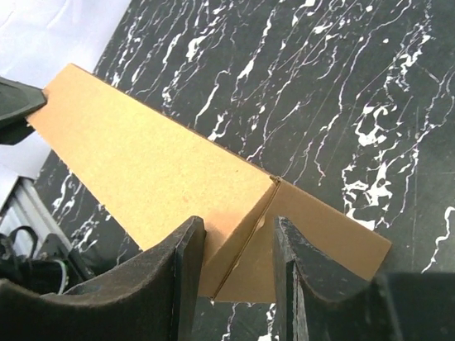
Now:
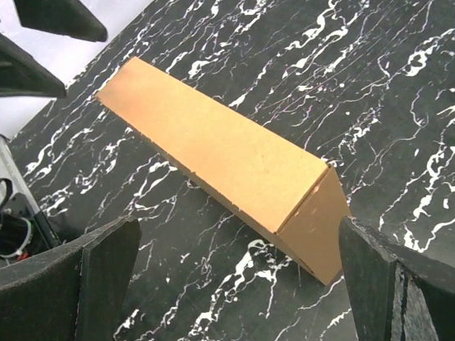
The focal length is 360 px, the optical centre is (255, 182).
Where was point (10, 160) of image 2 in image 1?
[38, 201]
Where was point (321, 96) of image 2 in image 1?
[345, 30]
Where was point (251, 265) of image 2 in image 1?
hidden
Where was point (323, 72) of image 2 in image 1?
[340, 1]
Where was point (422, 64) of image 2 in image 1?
out of view
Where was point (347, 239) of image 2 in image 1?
on the gripper
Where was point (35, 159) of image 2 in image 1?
[59, 194]
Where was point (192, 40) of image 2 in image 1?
[183, 18]
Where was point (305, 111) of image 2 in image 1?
[330, 56]
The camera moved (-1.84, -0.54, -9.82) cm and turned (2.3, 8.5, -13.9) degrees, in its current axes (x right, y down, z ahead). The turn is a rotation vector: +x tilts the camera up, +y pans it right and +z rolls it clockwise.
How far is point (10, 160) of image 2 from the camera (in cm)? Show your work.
Same point in image 1: (38, 201)
Lens distortion: small
Corrected for the turn = (38, 201) rotated by (-2.3, -8.5, 13.9) degrees = (-42, 153)
Disparity in x = -42 − 10 = -52 px
Pixels from centre = -42 − 255 = -297 px
Depth = (focal length × move right − pixels from centre × move ahead) / disparity = (360 × (-1.84) − (-297) × (-9.82)) / (-52) = (-662.4 − 2916.54) / (-52) = -3578.94 / (-52) = 68.8 cm
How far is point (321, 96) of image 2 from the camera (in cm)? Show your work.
Same point in image 1: (345, 30)
Lens distortion: small
Corrected for the turn = (345, 30) rotated by (-2.3, -8.5, 13.9) degrees = (320, 70)
Disparity in y = 70 − 96 = -26 px
Pixels from centre = 70 − 182 = -112 px
Depth = (focal length × move down − pixels from centre × move ahead) / disparity = (360 × (-0.54) − (-112) × (-9.82)) / (-26) = (-194.4 − 1099.84) / (-26) = -1294.24 / (-26) = 49.8 cm
